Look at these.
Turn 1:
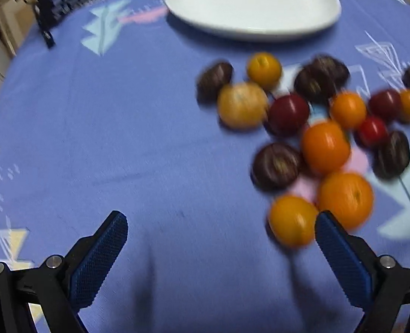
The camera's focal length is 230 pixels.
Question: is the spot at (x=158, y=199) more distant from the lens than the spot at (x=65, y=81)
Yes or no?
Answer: No.

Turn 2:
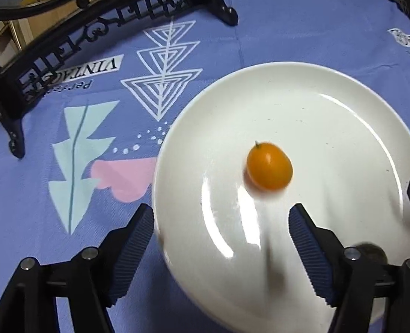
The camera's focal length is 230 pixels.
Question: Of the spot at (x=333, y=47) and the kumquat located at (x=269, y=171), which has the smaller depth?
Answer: The kumquat located at (x=269, y=171).

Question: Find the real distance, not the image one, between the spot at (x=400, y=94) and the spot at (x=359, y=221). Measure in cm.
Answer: 19.1 cm.

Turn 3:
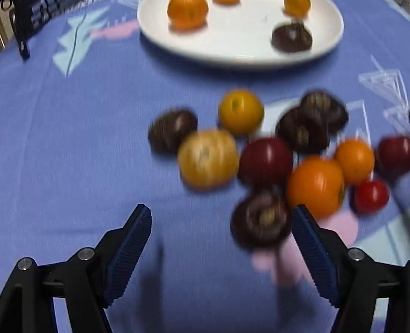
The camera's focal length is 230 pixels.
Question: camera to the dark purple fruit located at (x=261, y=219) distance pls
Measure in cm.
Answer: 14.0 cm.

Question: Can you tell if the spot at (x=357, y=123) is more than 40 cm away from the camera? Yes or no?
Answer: No.

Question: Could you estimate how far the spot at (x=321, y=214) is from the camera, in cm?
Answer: 13.5 cm.

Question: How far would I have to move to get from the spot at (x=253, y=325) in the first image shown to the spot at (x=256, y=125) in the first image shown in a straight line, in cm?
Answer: 16.3 cm.

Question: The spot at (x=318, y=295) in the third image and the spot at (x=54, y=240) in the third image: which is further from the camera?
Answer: The spot at (x=54, y=240) in the third image.

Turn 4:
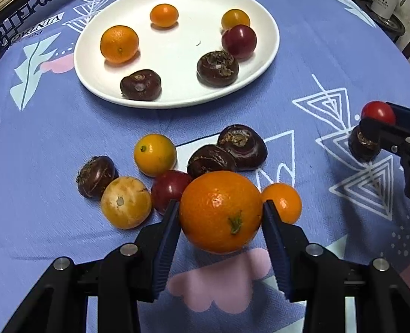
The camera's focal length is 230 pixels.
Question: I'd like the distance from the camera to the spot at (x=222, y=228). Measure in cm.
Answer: 10.1 cm.

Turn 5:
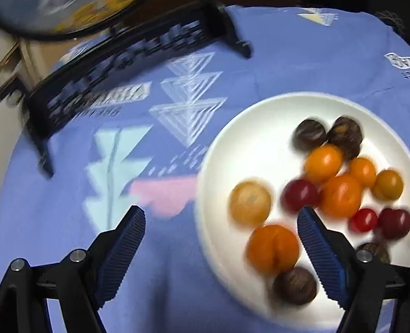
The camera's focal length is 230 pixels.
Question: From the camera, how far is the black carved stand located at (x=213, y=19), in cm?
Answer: 34.1 cm.

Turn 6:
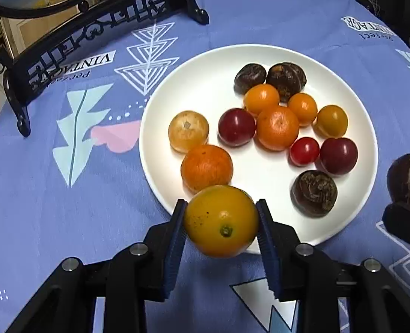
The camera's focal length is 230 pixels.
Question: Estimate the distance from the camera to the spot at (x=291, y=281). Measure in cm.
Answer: 6.7 cm.

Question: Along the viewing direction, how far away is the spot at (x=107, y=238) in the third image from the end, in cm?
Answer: 18.4 cm.

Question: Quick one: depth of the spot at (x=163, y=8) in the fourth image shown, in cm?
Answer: 24.6 cm.

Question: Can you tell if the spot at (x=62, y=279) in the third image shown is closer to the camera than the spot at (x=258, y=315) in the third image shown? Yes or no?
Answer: Yes.

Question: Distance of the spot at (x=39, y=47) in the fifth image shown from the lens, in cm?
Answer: 85.6 cm.

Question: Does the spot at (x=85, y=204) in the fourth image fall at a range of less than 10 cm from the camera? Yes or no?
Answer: No.

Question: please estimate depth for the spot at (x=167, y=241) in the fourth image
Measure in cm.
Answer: 9.1 cm.

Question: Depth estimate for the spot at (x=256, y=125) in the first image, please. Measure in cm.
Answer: 19.2 cm.

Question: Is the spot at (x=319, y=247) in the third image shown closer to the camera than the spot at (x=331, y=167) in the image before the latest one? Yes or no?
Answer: Yes.

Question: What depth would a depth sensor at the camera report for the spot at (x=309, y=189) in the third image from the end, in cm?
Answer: 19.8 cm.

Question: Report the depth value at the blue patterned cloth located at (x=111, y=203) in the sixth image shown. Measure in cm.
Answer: 23.5 cm.

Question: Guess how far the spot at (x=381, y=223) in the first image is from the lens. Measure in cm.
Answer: 15.3 cm.

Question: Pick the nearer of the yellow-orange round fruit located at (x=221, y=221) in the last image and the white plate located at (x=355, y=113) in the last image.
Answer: The yellow-orange round fruit.

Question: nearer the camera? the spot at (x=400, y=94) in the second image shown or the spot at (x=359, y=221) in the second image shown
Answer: The spot at (x=359, y=221) in the second image shown.

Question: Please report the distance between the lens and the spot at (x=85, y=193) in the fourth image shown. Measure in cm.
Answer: 18.0 cm.

